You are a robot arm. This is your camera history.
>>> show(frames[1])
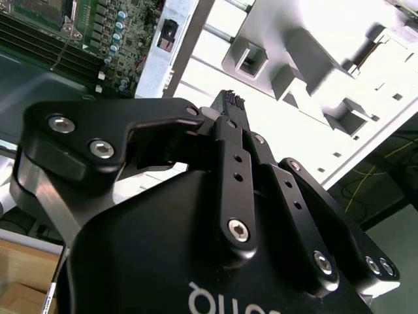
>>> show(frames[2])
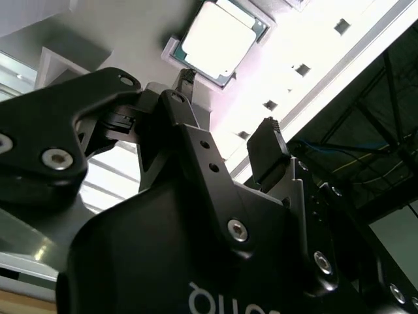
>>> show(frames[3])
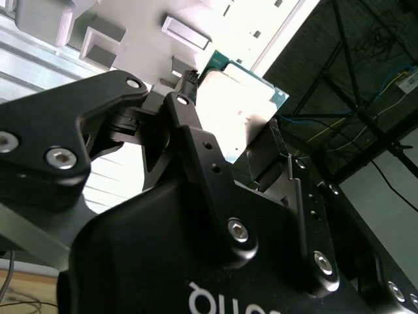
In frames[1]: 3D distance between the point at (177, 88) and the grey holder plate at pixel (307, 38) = 18 centimetres
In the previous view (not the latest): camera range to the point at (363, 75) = 102 centimetres
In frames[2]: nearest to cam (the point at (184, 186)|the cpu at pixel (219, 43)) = the point at (184, 186)
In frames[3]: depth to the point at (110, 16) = 28 centimetres
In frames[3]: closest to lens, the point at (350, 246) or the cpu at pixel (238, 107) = the point at (350, 246)
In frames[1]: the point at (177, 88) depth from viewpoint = 37 centimetres
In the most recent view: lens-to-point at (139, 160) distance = 43 centimetres
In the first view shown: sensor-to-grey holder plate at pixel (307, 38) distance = 28 centimetres
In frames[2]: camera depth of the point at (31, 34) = 19 centimetres
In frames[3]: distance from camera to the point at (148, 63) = 32 centimetres
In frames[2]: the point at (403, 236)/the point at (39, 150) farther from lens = the point at (403, 236)
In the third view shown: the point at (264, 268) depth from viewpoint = 7 centimetres
